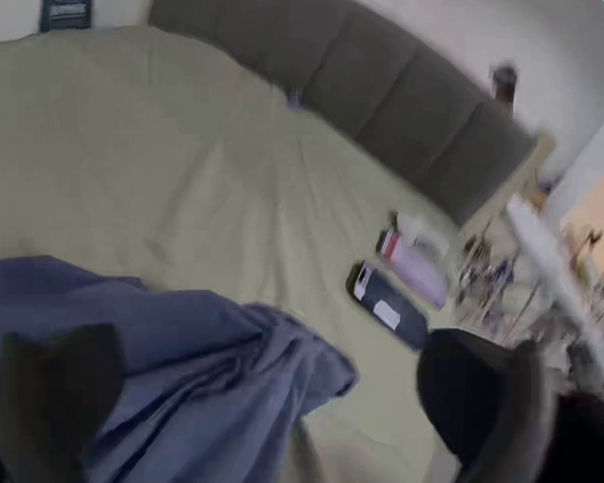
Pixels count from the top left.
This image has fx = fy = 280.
In this image, the depth of the spot at pixel (268, 65) is roughly 56.8 cm.
Of the spot at pixel (281, 261) and the spot at pixel (109, 39), the more remote from the camera is the spot at pixel (109, 39).
The depth of the spot at pixel (448, 223) is 58.2 cm.
The spot at pixel (180, 179) appears at a camera distance of 31.5 cm.
The camera sees the spot at pixel (373, 111) at a depth of 54.1 cm.
The distance from the camera to the spot at pixel (456, 309) comes out to 48.5 cm.
